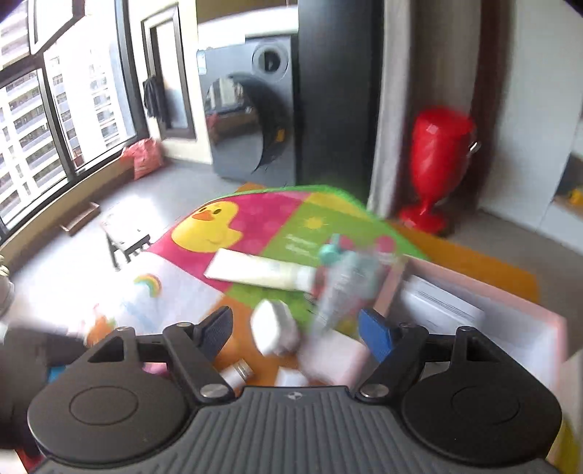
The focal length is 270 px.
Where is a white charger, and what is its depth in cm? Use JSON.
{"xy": [273, 330], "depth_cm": 22.5}
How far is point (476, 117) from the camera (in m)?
1.10
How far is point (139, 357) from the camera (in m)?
0.07
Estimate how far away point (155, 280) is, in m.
0.31
